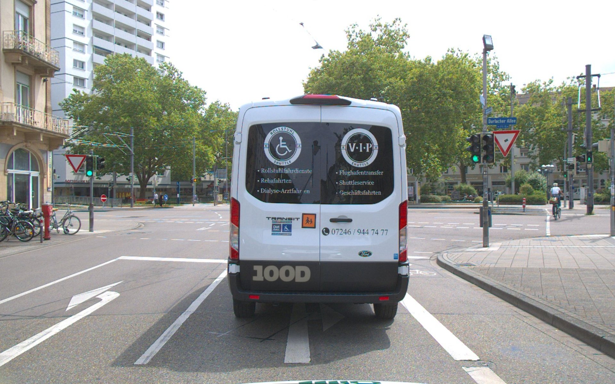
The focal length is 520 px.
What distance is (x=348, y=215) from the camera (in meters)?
5.27

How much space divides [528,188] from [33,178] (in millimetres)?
44866

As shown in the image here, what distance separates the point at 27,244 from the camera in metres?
16.5

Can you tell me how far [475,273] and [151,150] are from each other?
235 feet

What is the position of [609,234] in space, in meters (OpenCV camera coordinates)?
(10.10, 1.49, 17.58)

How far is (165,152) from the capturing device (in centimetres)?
7578

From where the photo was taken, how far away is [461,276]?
382 inches

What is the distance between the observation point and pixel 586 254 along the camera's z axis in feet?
37.6

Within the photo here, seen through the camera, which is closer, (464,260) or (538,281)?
(538,281)

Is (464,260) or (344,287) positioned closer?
(344,287)

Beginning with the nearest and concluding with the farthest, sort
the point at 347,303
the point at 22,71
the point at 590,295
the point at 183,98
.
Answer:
the point at 347,303 < the point at 590,295 < the point at 22,71 < the point at 183,98

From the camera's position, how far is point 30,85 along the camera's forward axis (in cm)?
2837

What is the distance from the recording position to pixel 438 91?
2191 inches

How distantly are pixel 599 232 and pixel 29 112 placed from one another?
85.8 ft

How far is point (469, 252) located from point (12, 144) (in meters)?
23.5

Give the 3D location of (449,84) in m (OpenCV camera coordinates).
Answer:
(14.84, -10.86, 56.11)

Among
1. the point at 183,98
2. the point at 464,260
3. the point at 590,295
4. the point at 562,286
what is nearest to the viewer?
the point at 590,295

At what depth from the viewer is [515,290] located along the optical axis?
25.4ft

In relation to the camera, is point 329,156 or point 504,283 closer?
point 329,156

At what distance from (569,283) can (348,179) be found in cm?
472

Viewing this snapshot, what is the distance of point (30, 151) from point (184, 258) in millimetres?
20171

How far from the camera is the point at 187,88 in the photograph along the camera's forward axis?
262 feet

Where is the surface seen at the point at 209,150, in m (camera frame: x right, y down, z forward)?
(-15.21, -5.40, 76.30)
